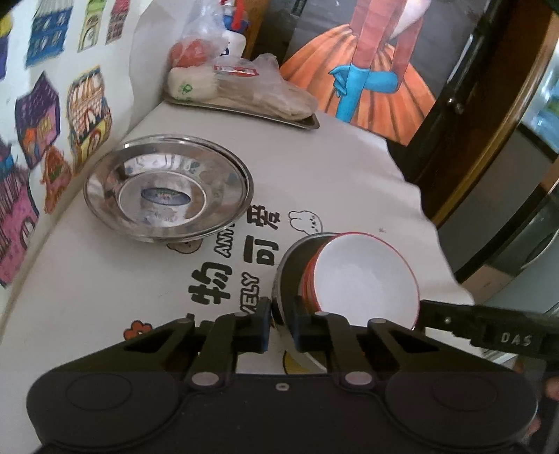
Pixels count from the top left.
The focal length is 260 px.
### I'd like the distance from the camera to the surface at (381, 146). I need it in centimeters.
Approximately 56.3 cm.

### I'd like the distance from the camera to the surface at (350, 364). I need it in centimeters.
Approximately 6.4 cm.

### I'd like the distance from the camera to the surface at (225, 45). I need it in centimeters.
Approximately 38.5 cm.

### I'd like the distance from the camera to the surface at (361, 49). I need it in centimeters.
Approximately 66.2 cm.

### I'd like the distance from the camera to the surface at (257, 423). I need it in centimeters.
Approximately 4.5 cm.

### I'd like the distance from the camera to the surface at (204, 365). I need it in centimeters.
Approximately 6.4 cm.

